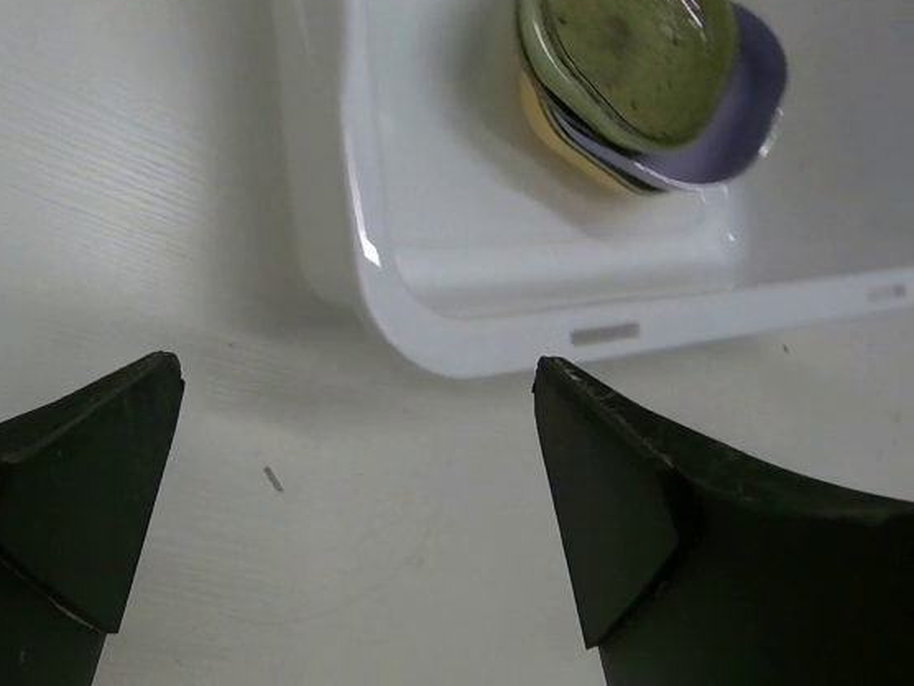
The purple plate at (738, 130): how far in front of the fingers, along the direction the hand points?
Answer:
25.9 cm.
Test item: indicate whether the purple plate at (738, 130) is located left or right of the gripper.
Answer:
Right.
